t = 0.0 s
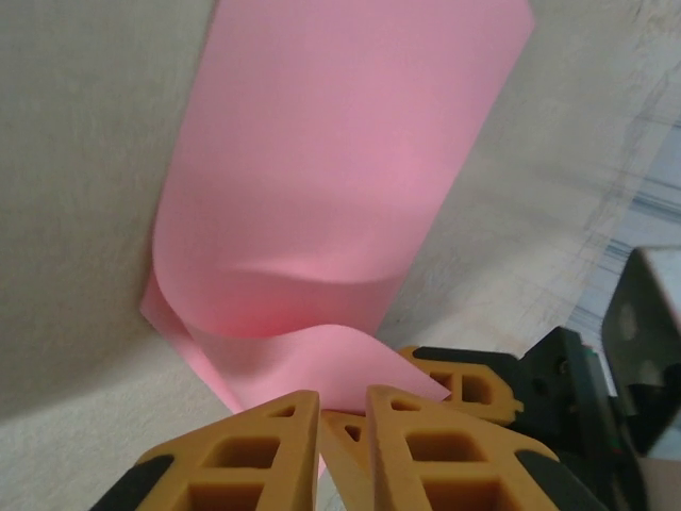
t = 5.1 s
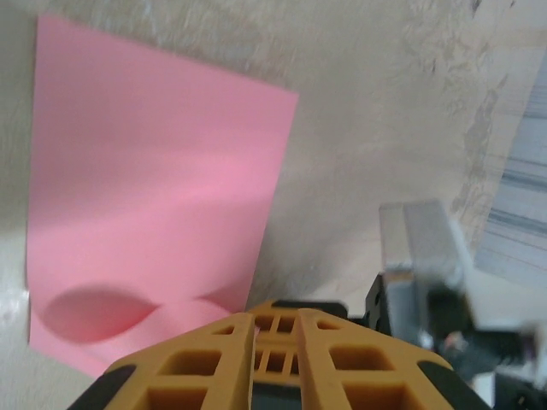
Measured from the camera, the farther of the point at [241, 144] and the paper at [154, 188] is the point at [241, 144].
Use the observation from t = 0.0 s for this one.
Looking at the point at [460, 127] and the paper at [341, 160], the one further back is the point at [460, 127].
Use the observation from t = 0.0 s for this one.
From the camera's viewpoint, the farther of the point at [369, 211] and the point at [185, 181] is the point at [369, 211].
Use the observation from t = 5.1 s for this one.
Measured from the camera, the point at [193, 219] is 141 mm away.
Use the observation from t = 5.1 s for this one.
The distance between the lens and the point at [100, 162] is 108 mm.
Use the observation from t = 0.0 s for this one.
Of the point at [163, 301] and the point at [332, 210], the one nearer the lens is the point at [163, 301].
